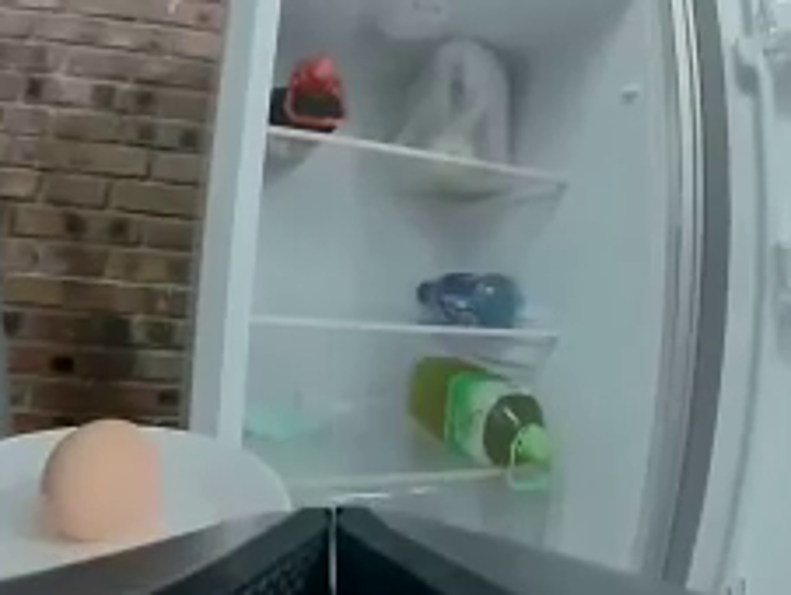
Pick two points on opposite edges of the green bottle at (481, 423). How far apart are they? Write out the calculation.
Actual size ≈ 10.4 cm
Edge pixels: (465, 452), (507, 379)
Apparent size = √((507 - 465)² + (452 - 379)²) = 84 px
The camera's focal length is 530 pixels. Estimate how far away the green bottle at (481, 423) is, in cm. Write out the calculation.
Distance from the camera = focal length · actual size / apparent size = 530 · 10.4 / 84 = 65.6 cm
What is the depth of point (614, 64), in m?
0.572
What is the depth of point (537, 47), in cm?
68.4
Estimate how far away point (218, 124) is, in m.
0.386
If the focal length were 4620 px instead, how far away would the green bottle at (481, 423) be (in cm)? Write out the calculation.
Distance from the camera = focal length · actual size / apparent size = 4620 · 10.4 / 84 = 572.0 cm
